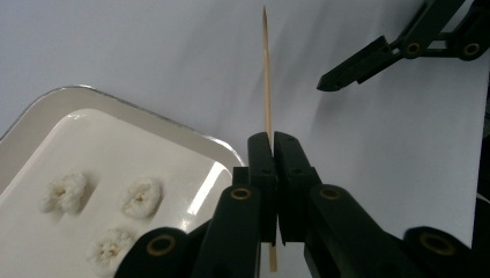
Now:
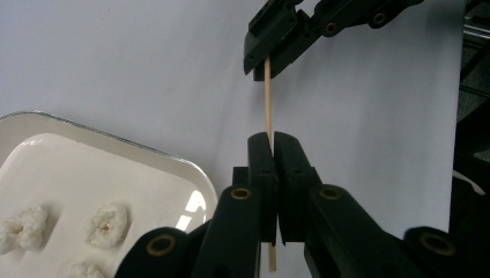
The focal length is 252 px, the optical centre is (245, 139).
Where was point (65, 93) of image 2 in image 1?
[108, 74]
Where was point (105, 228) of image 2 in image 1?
[140, 199]
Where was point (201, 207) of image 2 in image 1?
hidden
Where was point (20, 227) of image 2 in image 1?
[62, 190]
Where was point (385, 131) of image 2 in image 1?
[409, 133]
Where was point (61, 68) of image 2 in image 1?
[107, 52]
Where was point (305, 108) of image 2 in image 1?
[334, 105]
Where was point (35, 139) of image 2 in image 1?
[79, 113]
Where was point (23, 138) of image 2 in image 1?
[69, 111]
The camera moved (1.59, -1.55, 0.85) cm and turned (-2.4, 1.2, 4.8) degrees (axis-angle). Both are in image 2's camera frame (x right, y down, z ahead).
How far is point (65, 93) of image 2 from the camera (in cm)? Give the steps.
Same point in image 1: (108, 74)
Lens distortion: small
Corrected for the turn = (108, 74) rotated by (2.4, -1.2, -4.8) degrees = (94, 74)
Shift in x = 94 - 65 = 29 px
Pixels from centre = 94 - 245 = -151 px
Depth = (focal length × move right - pixels from centre × move ahead) / shift = (252 × 1.59 - (-151) × 0.85) / 29 = (400.68 - (-128.35)) / 29 = 529.03 / 29 = 18.2 cm
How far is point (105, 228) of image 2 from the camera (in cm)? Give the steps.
Same point in image 1: (140, 199)
Lens distortion: small
Corrected for the turn = (140, 199) rotated by (2.4, -1.2, -4.8) degrees = (140, 197)
Shift in x = 140 - 105 = 35 px
Pixels from centre = 140 - 245 = -105 px
Depth = (focal length × move right - pixels from centre × move ahead) / shift = (252 × 1.59 - (-105) × 0.85) / 35 = (400.68 - (-89.25)) / 35 = 489.93 / 35 = 14.0 cm
